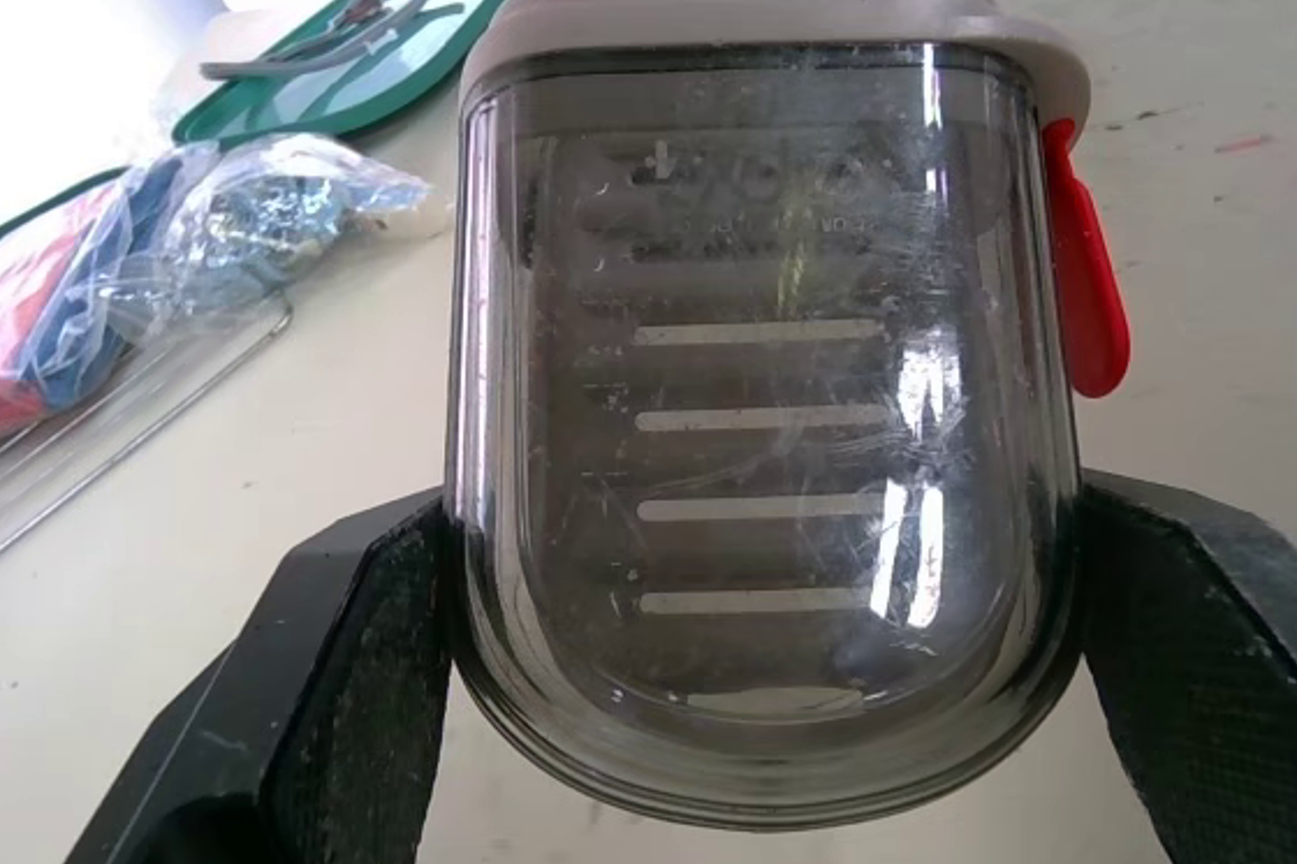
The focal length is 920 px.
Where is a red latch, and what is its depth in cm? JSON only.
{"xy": [1089, 290], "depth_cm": 10.0}
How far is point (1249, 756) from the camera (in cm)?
6.5
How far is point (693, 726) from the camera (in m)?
0.084
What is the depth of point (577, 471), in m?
0.089
